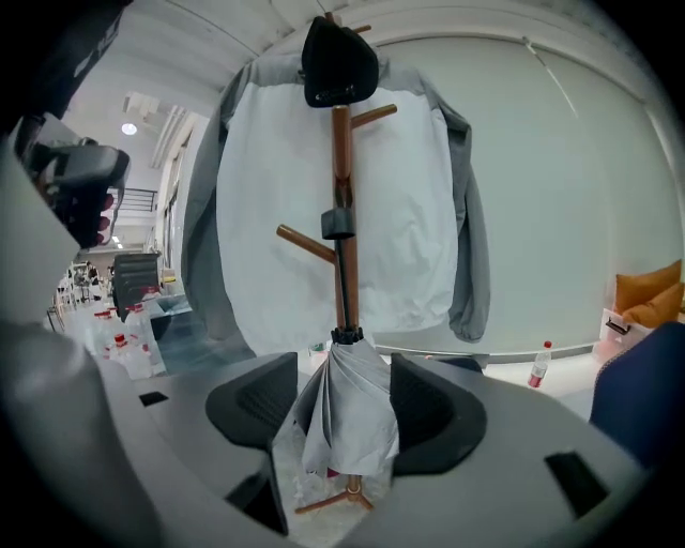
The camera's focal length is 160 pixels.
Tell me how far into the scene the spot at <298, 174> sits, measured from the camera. ~24.5 centimeters.
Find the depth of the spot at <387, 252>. ~25.8 centimeters.
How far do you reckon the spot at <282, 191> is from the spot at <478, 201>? ~35.2 centimeters.
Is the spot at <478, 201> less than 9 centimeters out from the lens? No.
